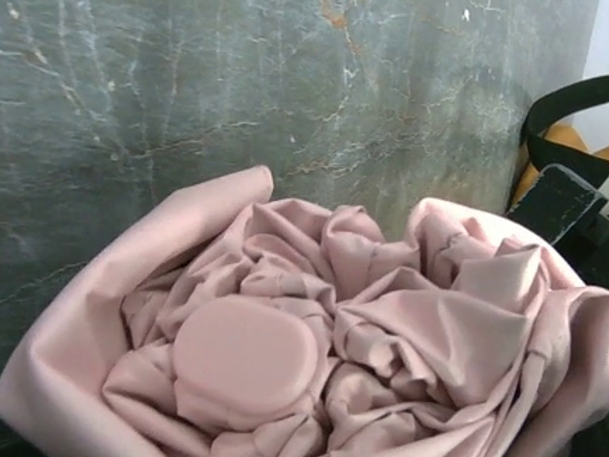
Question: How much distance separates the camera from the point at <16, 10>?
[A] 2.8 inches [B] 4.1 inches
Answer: B

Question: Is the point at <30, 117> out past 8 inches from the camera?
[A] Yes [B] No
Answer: B

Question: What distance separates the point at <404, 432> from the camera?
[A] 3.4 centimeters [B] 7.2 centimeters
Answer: B

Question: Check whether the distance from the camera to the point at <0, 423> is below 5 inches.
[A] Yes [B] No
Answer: A

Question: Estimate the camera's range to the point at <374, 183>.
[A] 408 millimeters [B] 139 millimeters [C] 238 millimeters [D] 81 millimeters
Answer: C

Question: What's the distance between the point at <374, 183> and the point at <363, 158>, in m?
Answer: 0.017 meters

